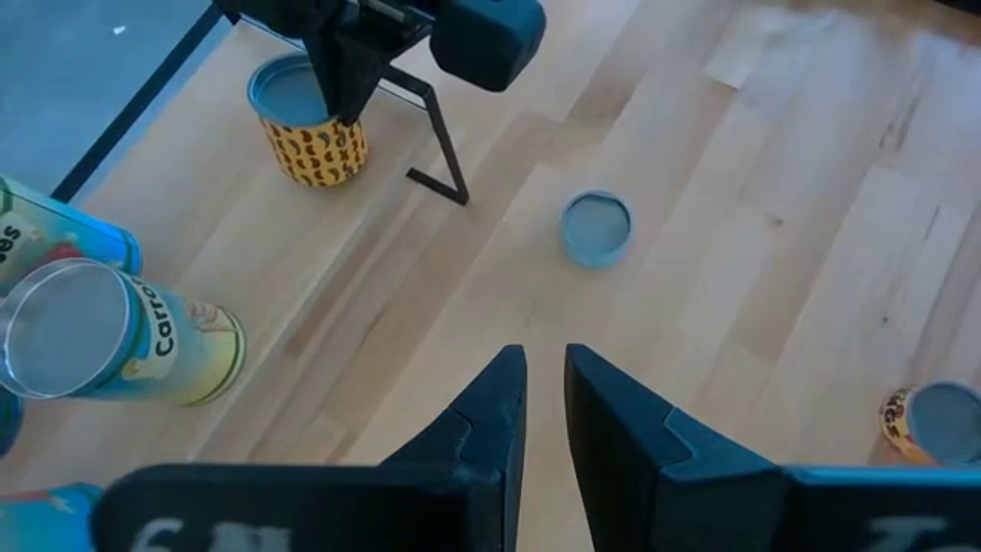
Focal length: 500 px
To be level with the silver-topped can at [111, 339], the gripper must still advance 11 cm.
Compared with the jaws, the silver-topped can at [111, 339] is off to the left.
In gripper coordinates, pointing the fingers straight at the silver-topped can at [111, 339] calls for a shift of 19 cm to the left and 5 cm down.
